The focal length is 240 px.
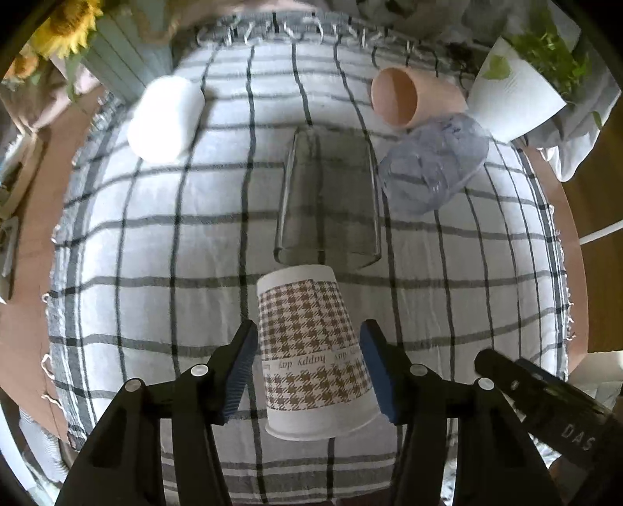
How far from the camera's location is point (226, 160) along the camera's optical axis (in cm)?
19.3

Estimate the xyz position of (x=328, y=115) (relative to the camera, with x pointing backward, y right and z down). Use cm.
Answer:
(-21.7, 2.0, -15.8)

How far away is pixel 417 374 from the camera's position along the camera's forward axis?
72 millimetres

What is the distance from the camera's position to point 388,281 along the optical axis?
0.185m

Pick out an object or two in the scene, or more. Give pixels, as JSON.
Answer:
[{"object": "paper cup", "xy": [312, 350]}]

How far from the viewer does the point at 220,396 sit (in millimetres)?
66

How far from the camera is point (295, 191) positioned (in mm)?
135

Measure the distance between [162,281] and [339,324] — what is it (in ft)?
0.467

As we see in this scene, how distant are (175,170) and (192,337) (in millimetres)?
149

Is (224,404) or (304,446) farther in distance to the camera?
(304,446)

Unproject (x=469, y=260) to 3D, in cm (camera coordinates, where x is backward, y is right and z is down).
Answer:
(-19.8, 15.8, -0.4)

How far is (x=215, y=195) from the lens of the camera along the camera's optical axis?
0.185m

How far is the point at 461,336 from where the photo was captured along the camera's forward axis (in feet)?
0.593

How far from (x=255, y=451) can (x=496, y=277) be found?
284 millimetres

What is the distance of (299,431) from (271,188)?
0.175 metres

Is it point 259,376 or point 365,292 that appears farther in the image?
point 365,292

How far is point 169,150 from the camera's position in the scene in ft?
0.559

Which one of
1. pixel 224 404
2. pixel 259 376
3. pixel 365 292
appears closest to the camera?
pixel 224 404
